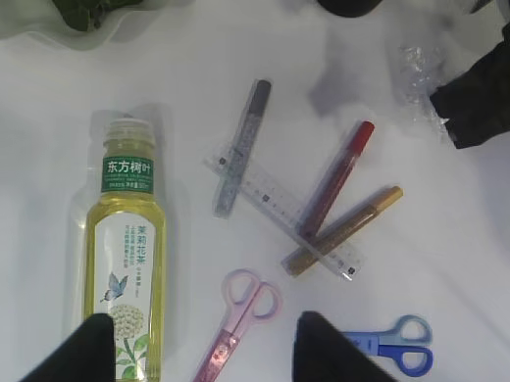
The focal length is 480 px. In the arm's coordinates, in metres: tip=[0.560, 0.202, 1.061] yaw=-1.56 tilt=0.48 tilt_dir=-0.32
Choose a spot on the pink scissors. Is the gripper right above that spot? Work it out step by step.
Pink scissors: at (242, 315)
Where the gripper would land: (146, 294)
Error right in the picture ~ 0.088 m
Error up in the picture ~ -0.023 m
Picture right, in the arm's axes = (cos(yaw), sin(yaw)) = (cos(-1.56), sin(-1.56)) = (0.011, -1.000)
Picture up, in the arm's axes = (-sin(yaw), cos(yaw)) = (1.000, 0.011)
Move = error right * picture right + error up * picture up = 0.088 * (0.011, -1.000) + (-0.023) * (1.000, 0.011) = (-0.022, -0.088) m
Goal = tip + move = (0.560, 0.202) + (-0.022, -0.088) = (0.538, 0.114) m
Distance to move = sqrt((-0.022)**2 + (-0.088)**2) = 0.091 m
Lined up (within 0.02 m)? 0.091 >= 0.02, so no
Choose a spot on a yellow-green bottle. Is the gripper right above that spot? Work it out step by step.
Yellow-green bottle: at (125, 268)
Where the gripper would land: (146, 294)
Error right in the picture ~ -0.016 m
Error up in the picture ~ 0.018 m
Picture right, in the arm's axes = (cos(yaw), sin(yaw)) = (cos(-1.56), sin(-1.56)) = (0.011, -1.000)
Picture up, in the arm's axes = (-sin(yaw), cos(yaw)) = (1.000, 0.011)
Move = error right * picture right + error up * picture up = -0.016 * (0.011, -1.000) + 0.018 * (1.000, 0.011) = (0.018, 0.016) m
Goal = tip + move = (0.560, 0.202) + (0.018, 0.016) = (0.578, 0.218) m
Distance to move = sqrt(0.018**2 + 0.016**2) = 0.024 m
Lined up (within 0.02 m)? 0.024 >= 0.02, so no
